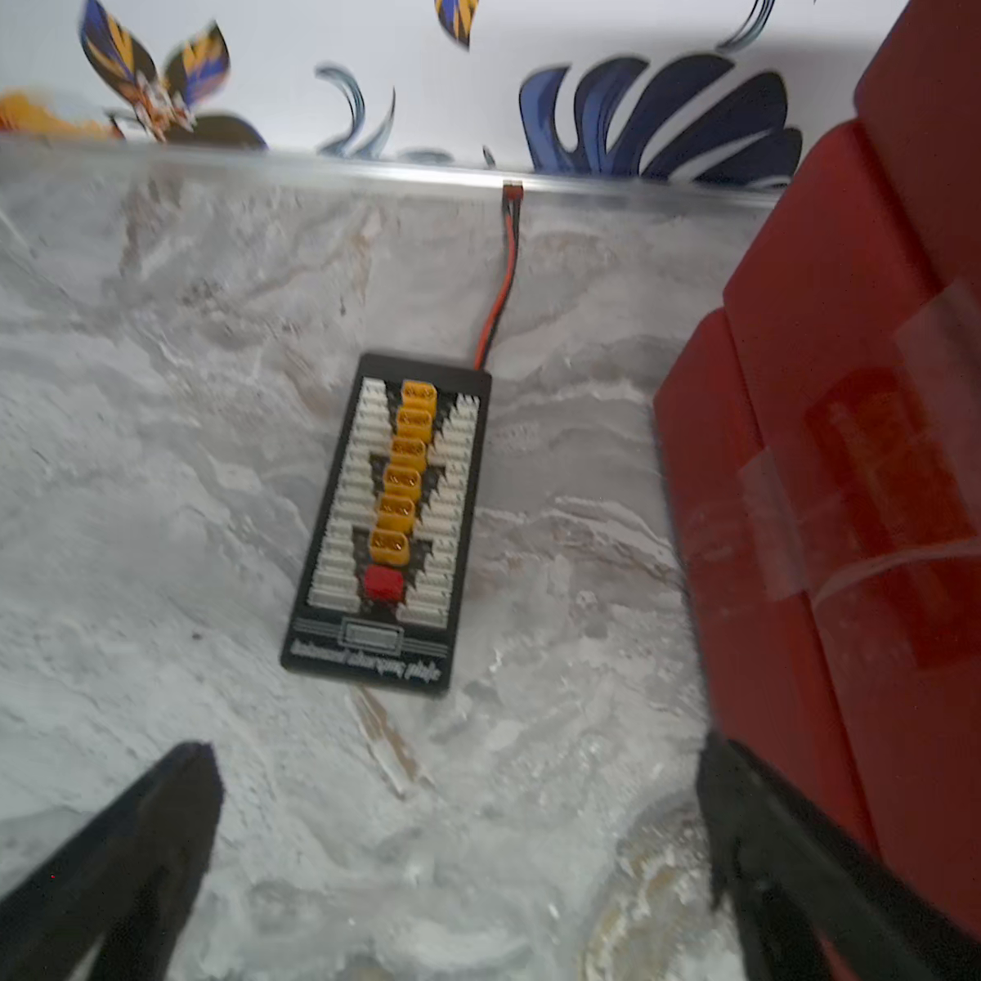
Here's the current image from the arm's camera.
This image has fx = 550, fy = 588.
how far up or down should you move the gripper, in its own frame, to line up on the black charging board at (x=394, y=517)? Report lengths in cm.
3.6 centimetres down.
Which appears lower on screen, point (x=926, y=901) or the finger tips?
Point (x=926, y=901).
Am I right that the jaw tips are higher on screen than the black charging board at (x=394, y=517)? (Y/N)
N.
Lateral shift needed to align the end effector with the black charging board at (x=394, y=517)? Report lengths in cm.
2.9 centimetres left.
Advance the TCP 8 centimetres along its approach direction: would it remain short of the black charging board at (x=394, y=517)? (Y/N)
Y.
